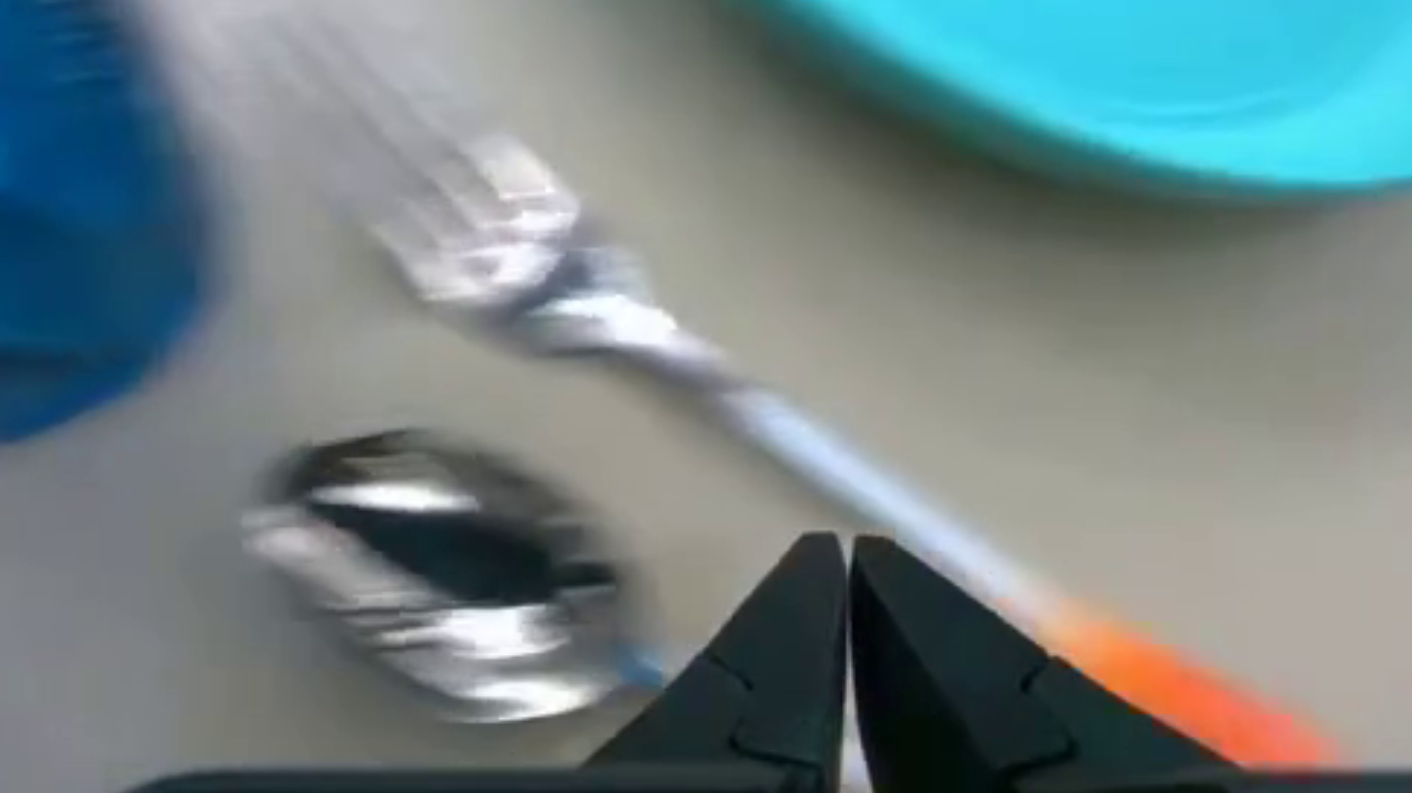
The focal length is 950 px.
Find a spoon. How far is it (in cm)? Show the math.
Position in the image: (433, 575)
Edge pixels: (292, 455), (625, 686)
Span in pixels = sqrt((625 - 292)^2 + (686 - 455)^2) = 405 px
Physical span: about 5.7 cm
Distance from the camera = focal length * physical span / span in pixels = 950 * 5.7 / 405 = 13.4 cm
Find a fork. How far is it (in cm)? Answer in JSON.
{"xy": [611, 327], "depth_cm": 14.9}
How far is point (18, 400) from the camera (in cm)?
12.4
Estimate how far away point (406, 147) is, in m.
0.151
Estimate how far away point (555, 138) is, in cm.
15.8
